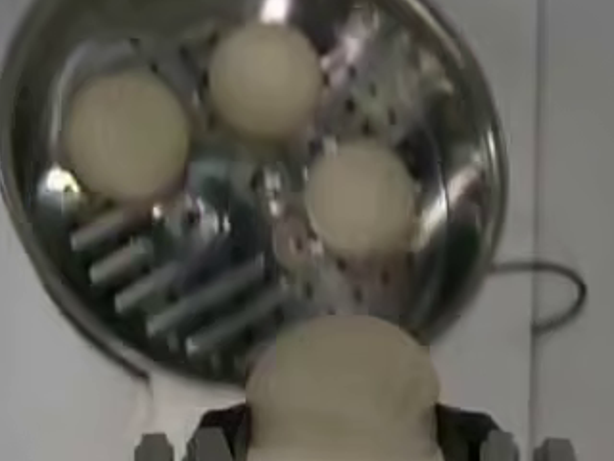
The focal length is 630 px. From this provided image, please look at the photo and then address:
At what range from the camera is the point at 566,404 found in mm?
585

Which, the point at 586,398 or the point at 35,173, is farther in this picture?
the point at 586,398

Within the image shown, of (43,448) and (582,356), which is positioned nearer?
(43,448)

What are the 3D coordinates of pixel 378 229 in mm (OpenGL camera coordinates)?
(45, 0, -395)

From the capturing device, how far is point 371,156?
0.40 m

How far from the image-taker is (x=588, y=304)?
0.63 metres

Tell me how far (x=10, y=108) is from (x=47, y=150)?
0.05m

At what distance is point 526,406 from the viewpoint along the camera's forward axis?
579mm

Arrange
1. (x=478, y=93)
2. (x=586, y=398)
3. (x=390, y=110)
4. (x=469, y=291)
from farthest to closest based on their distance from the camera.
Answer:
(x=586, y=398) → (x=390, y=110) → (x=478, y=93) → (x=469, y=291)

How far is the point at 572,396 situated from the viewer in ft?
1.93

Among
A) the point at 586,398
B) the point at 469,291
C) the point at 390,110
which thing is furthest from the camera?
the point at 586,398

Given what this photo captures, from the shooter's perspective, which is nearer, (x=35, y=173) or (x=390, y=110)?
(x=35, y=173)

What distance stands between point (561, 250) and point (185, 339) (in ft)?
1.40

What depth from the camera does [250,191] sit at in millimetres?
424

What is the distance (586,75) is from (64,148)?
584 millimetres

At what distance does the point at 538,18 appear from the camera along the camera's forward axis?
734 millimetres

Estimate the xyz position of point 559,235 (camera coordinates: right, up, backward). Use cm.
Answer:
(26.1, -0.6, -64.5)

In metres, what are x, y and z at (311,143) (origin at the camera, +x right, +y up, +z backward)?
(0.004, 0.060, -0.442)

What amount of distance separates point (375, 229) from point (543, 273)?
0.31 metres

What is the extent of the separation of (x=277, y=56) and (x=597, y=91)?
0.47 meters

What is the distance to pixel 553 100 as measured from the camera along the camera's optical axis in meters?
0.69

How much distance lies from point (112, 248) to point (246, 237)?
0.278 feet

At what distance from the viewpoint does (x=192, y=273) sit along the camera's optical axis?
0.40 meters
